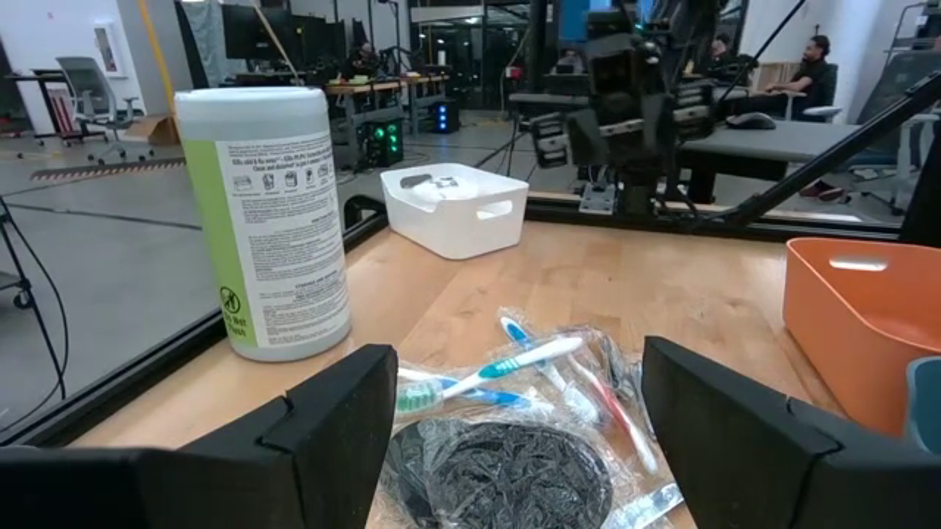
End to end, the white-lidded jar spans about 21 cm.
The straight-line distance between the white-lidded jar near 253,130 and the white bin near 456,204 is 28 cm.
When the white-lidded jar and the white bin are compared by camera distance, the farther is the white bin.
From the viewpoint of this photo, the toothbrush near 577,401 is 33 cm away.
